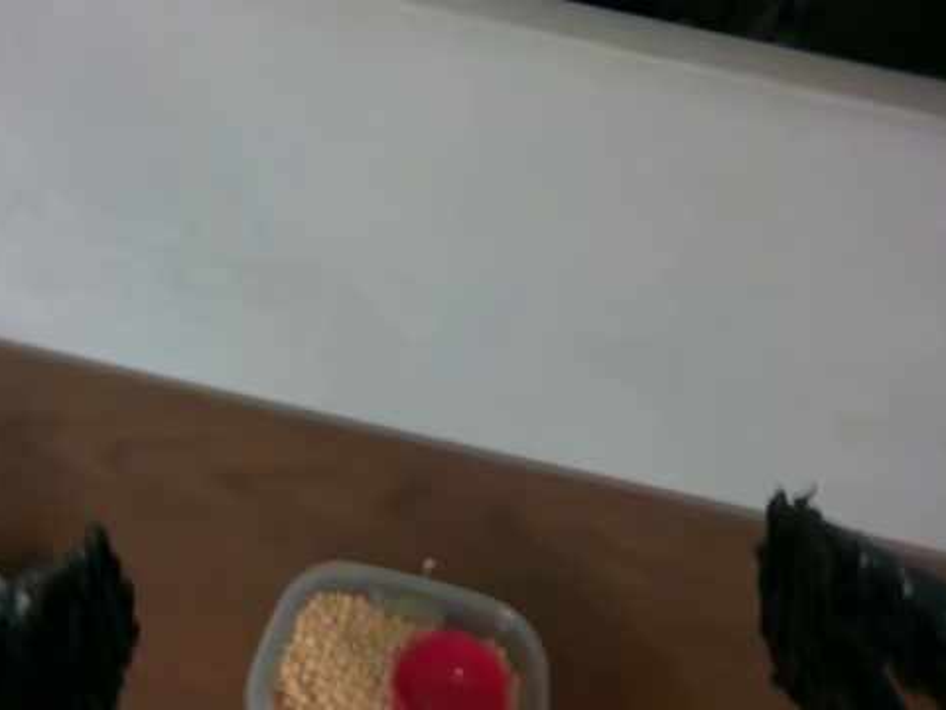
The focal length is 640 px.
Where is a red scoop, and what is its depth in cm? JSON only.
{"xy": [452, 671], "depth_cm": 37.1}
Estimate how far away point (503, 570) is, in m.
0.506
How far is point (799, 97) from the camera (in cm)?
44.5
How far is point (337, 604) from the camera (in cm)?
39.1
